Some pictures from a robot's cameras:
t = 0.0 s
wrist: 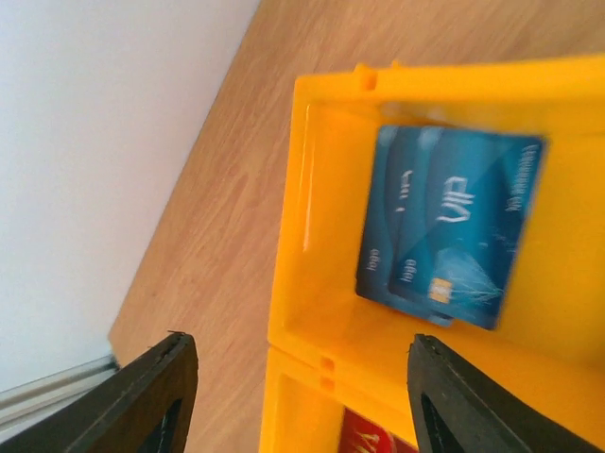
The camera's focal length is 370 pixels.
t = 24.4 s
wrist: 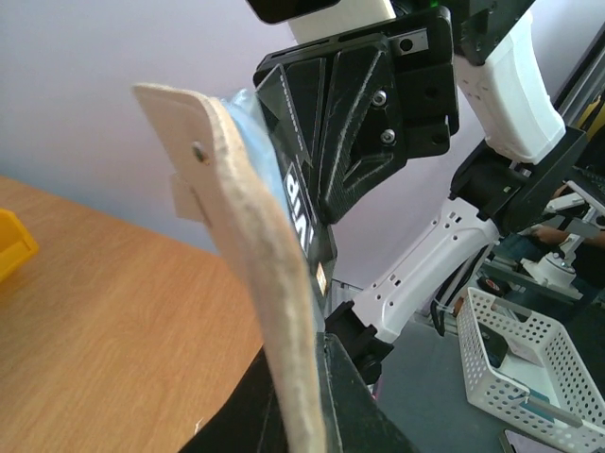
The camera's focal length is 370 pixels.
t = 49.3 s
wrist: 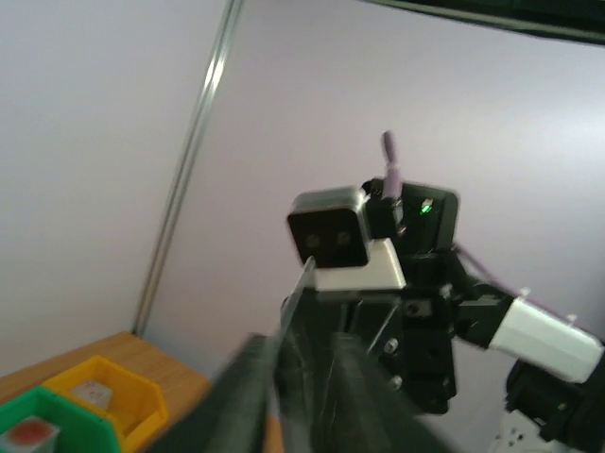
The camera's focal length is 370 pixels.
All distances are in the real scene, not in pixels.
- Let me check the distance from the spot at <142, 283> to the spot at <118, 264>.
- approx. 4.8 inches
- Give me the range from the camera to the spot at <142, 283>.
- approx. 37.7 inches
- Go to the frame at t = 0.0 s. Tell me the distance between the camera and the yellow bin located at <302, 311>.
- approx. 6.8 inches
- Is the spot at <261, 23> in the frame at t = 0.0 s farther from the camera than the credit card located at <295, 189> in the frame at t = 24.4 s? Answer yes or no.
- yes
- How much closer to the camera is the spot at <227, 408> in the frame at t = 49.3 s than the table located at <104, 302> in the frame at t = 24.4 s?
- 18.9 inches
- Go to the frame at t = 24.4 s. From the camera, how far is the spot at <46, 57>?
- approx. 26.1 inches
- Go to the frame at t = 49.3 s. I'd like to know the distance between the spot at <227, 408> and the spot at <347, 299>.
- approx. 6.2 inches
